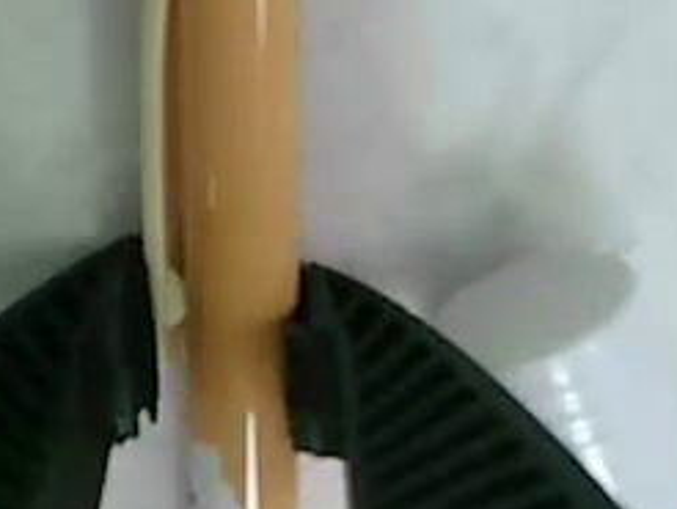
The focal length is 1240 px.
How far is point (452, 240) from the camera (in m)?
0.131
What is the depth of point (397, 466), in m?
0.098
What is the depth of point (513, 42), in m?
0.126
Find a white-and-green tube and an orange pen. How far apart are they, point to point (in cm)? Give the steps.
White-and-green tube: at (615, 449), depth: about 12.4 cm
Orange pen: at (232, 78), depth: about 12.1 cm
Offset across the image: about 5.3 cm
Depth offset = 12.4 - 12.1 = 0.3 cm
Distance = sqrt(offset across the image^2 + depth offset^2) = sqrt(5.3^2 + 0.3^2) = 5.3 cm
